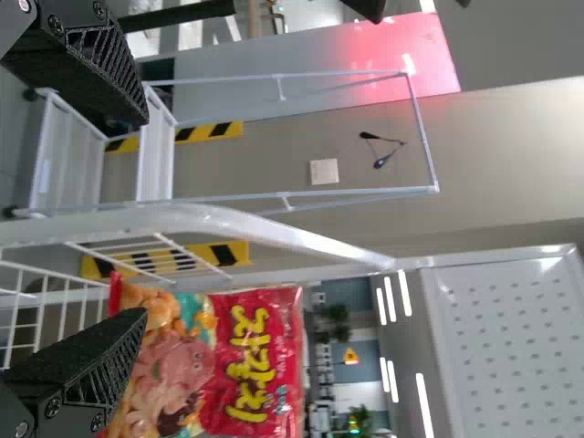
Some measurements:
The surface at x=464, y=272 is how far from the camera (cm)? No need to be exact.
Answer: 44 cm.
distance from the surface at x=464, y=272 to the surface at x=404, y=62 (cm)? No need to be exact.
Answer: 165 cm.
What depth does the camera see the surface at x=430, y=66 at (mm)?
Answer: 1787 mm.
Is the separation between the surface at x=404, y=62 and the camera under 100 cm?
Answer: No.
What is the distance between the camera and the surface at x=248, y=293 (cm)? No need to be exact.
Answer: 43 cm.
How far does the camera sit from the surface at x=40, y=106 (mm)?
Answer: 1500 mm.
